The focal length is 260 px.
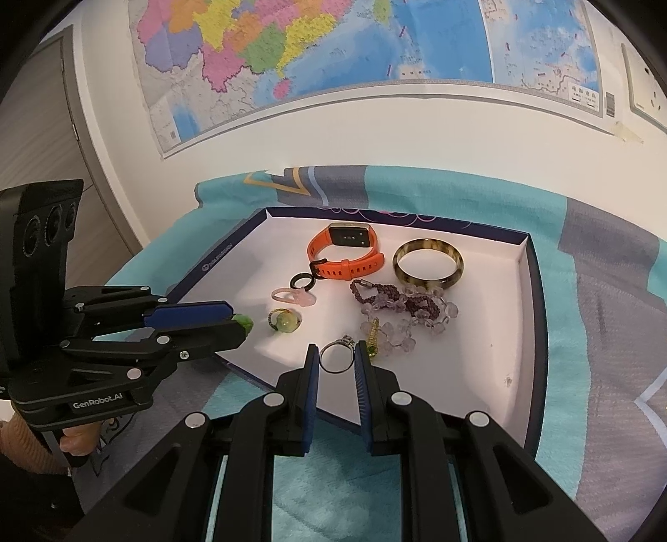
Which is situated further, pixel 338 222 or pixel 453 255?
pixel 338 222

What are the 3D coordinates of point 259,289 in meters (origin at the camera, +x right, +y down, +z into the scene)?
(-0.071, 0.001, 0.234)

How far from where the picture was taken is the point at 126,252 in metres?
1.037

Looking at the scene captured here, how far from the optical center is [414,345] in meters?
0.160

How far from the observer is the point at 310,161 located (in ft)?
1.151

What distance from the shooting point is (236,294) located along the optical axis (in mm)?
235

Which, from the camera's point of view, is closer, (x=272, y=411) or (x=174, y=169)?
(x=272, y=411)

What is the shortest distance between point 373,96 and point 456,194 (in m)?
0.154

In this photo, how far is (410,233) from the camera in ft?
0.764

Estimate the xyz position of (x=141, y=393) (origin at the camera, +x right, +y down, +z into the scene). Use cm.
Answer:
(-8.3, 4.5, 7.9)

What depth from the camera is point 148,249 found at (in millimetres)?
392

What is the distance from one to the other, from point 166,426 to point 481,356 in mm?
234

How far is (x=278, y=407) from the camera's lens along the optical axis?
0.245ft

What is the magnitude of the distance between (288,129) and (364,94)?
0.136m

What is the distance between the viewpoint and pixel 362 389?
0.290 feet

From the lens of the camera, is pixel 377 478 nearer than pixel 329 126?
Yes

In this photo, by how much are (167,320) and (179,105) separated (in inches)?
21.64

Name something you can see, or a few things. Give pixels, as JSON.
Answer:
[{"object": "thin silver ring", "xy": [337, 357]}]
